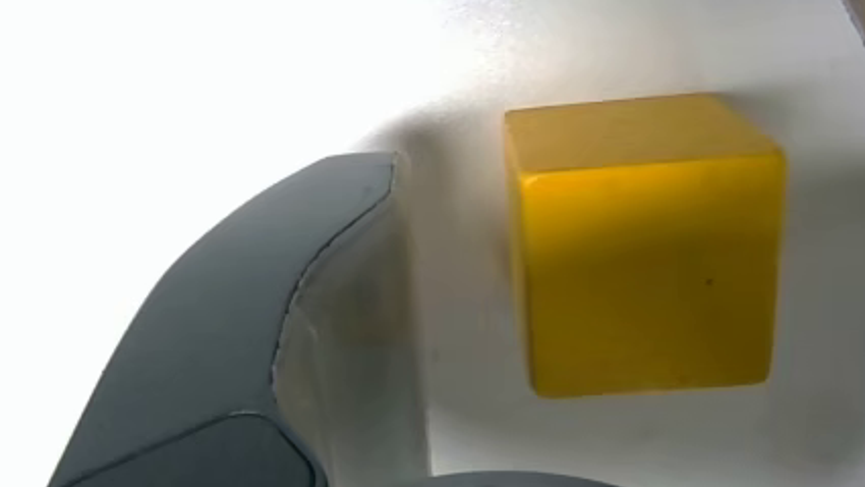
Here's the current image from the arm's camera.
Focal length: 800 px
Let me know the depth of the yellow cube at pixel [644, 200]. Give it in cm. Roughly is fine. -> Approximately 12 centimeters.
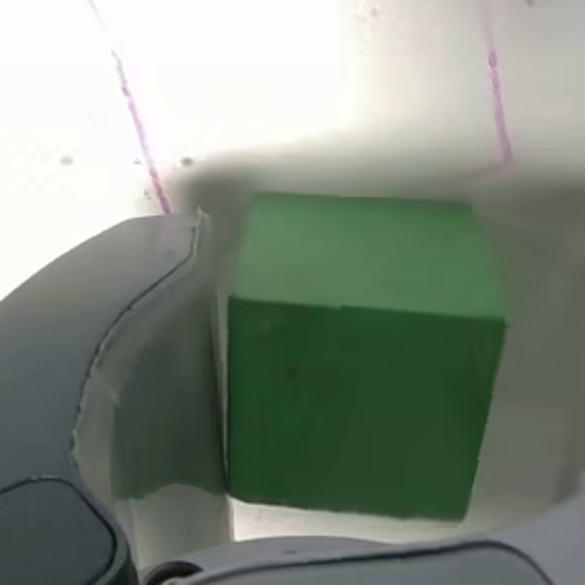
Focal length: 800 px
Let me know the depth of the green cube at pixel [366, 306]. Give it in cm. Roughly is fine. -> Approximately 11 centimeters.
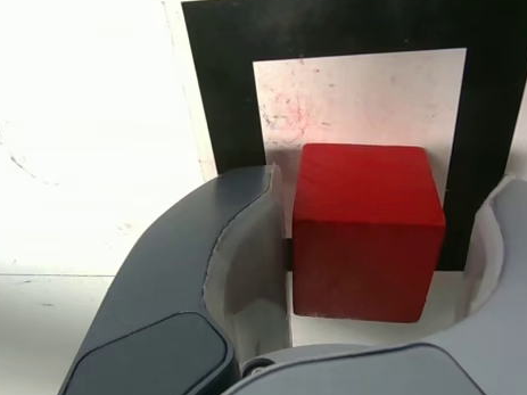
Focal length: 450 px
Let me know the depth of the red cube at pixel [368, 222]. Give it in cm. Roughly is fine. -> Approximately 11 centimeters.
